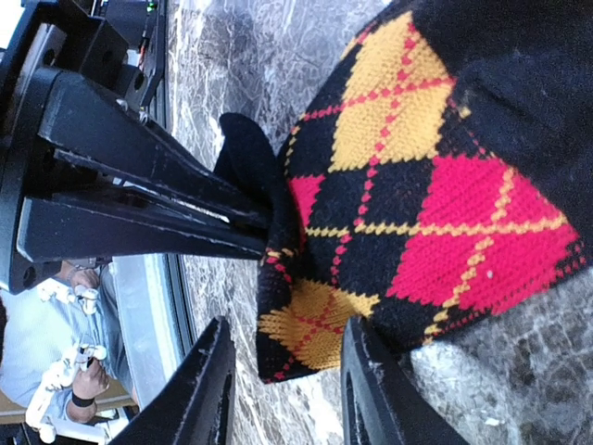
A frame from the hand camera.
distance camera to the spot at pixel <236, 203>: 9.5 centimeters
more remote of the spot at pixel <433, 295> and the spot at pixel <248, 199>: the spot at pixel <248, 199>
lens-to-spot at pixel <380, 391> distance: 5.1 centimeters
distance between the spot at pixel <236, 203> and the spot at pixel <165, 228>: 2.3 centimeters
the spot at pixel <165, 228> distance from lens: 8.6 centimeters
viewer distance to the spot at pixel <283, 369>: 8.8 centimeters
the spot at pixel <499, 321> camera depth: 6.0 centimeters
